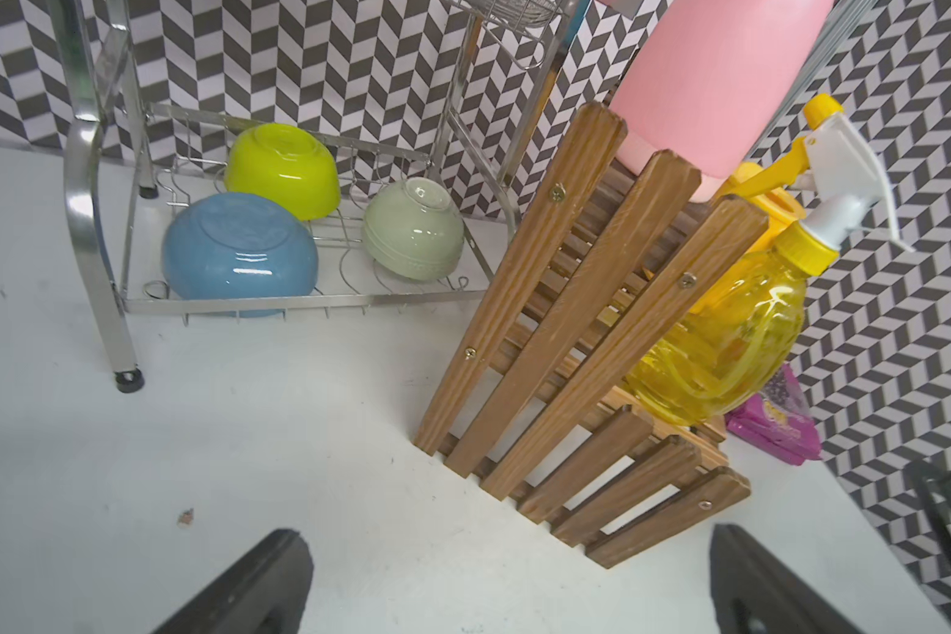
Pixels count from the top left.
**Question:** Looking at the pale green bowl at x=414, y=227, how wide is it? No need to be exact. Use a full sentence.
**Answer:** The real-world width of the pale green bowl at x=414, y=227 is close to 4 in.

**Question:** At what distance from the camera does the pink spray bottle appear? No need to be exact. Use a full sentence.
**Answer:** The estimated depth of the pink spray bottle from the camera is 8 in.

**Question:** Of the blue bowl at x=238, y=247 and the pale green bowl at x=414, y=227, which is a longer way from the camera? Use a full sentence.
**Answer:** When the blue bowl at x=238, y=247 and the pale green bowl at x=414, y=227 are compared by camera distance, the farther is the pale green bowl.

